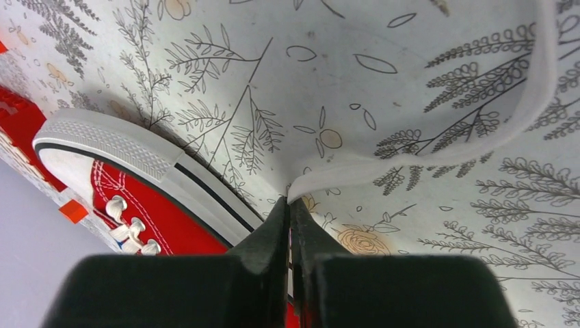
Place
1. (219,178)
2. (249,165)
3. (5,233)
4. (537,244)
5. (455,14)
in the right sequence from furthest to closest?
(5,233)
(219,178)
(249,165)
(537,244)
(455,14)

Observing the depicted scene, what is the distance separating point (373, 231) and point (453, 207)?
0.132 feet

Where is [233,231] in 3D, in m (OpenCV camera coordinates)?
(-0.034, 0.036, 0.168)

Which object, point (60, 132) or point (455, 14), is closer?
point (455, 14)

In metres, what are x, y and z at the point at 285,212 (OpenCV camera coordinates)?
(-0.003, 0.018, 0.119)

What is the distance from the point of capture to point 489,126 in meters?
0.08

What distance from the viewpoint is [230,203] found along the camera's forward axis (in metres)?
0.17

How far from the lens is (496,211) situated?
97 mm

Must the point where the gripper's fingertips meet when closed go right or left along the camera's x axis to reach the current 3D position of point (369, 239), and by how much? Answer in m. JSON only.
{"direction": "right", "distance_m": 0.038}

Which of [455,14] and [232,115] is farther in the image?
[232,115]

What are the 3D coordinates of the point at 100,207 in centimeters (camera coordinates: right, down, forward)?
(-12.2, 2.5, 18.6)

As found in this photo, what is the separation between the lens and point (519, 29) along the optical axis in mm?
64

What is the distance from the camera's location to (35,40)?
18.5cm

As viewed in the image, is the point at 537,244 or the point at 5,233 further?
the point at 5,233

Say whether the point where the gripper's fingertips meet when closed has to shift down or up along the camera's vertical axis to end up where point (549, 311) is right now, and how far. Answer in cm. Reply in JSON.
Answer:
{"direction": "down", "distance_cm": 3.7}

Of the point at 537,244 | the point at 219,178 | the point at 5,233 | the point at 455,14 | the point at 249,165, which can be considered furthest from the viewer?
the point at 5,233

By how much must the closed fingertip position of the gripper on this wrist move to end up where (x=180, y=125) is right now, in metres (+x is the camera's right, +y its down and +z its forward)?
(-0.061, -0.041, 0.013)

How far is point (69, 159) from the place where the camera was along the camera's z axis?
164 millimetres

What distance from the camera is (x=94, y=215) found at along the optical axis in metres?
0.48

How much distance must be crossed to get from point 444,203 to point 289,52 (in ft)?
0.25

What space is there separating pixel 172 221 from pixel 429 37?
0.15 meters

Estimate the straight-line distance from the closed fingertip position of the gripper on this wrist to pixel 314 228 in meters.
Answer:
0.05

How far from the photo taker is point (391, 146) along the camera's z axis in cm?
10.2

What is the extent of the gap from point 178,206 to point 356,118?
0.11 metres

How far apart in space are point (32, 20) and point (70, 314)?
21.6 centimetres

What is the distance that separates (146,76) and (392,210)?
0.14 m

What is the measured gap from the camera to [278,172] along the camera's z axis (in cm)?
14.4
